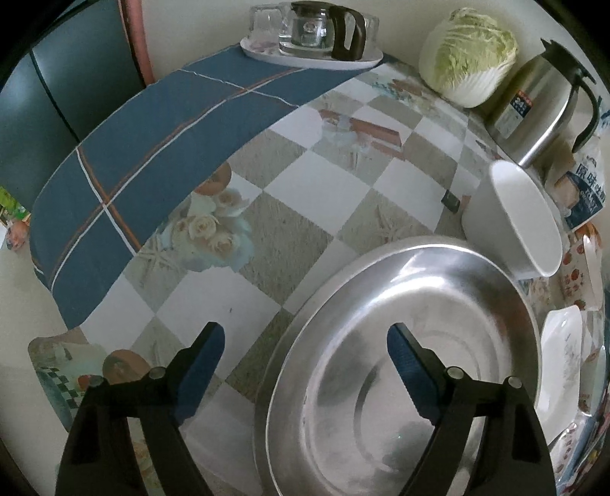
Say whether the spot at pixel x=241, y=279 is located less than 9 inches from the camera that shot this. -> Yes
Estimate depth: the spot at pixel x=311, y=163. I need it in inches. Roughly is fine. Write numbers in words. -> Seven inches
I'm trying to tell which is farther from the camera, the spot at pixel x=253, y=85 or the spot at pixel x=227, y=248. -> The spot at pixel x=253, y=85
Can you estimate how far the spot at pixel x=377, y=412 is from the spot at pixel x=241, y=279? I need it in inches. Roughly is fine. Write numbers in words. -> Five inches
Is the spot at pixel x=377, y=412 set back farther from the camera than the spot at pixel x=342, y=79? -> No
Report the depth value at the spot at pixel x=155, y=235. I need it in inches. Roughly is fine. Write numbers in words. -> Six inches
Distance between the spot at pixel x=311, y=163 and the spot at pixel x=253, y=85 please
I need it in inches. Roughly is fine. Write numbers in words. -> Seven inches
